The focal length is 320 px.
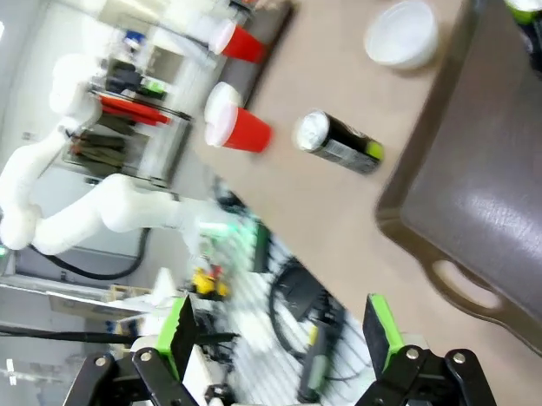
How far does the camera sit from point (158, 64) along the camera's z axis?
10.099 feet

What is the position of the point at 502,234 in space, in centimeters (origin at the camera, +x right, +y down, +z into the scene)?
(22.8, 3.0, 25.1)

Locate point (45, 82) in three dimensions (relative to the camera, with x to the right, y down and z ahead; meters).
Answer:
(-2.629, -1.424, 2.832)

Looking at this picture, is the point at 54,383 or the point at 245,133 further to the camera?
the point at 54,383

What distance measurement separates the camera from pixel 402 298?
332mm

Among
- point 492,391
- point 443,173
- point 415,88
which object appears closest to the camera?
point 492,391

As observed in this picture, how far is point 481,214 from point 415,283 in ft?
0.35

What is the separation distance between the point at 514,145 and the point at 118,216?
0.83 metres

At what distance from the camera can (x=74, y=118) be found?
758 mm

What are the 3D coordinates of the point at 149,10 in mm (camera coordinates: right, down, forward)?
(-1322, -2109, 2828)

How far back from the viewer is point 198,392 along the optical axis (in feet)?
2.60

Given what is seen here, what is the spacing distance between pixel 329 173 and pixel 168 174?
3.46 m

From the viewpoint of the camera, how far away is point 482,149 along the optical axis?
0.933 feet

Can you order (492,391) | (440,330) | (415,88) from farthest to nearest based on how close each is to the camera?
1. (415,88)
2. (440,330)
3. (492,391)

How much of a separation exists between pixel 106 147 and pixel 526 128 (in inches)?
147.64

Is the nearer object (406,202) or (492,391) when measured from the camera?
(492,391)

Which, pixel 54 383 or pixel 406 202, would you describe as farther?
pixel 54 383

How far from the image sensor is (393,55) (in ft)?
1.32

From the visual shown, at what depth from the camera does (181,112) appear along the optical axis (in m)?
3.38

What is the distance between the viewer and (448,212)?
30.8 cm

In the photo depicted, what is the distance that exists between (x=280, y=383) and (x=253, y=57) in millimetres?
793

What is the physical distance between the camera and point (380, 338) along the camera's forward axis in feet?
0.35

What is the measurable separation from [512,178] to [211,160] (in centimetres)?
74.9
